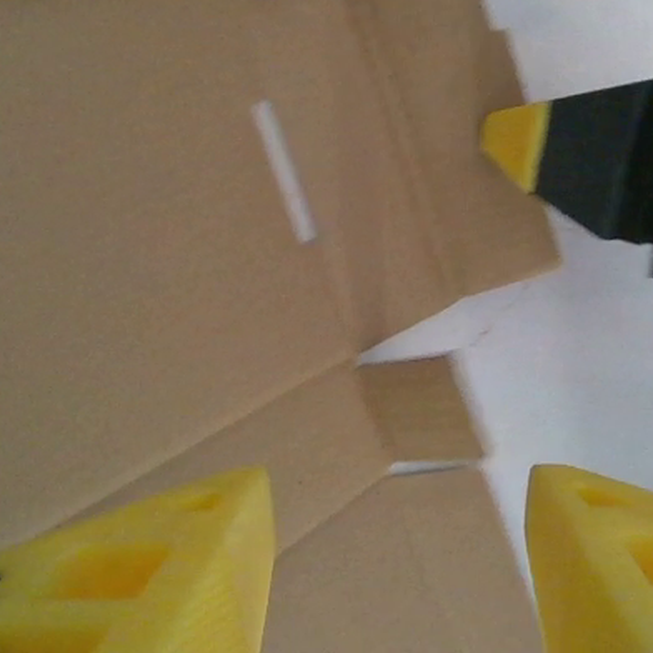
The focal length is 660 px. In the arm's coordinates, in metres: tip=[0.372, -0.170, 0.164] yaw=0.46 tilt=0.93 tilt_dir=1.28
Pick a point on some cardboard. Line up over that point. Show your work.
Cardboard: at (100, 320)
Spot straight below the gripper: (86, 434)
Gap right in the image ≈ 0.002 m
Gap up in the image ≈ 0.035 m
Image right, in the arm's axes = (cos(yaw), sin(yaw)) = (cos(0.46), sin(0.46)) = (0.896, 0.444)
Image up, in the arm's axes = (-sin(yaw), cos(yaw)) = (-0.444, 0.896)
Move = gap right × image right + gap up × image up = 0.002 × (0.896, 0.444) + 0.035 × (-0.444, 0.896) = (-0.014, 0.032) m
Target = tip + move = (0.372, -0.170) + (-0.014, 0.032) = (0.358, -0.138) m
Length of the move = √((-0.014)² + 0.032²) = 0.035 m
Lined up to begin with (within 0.02 m)? 0.035 ≥ 0.02, so no
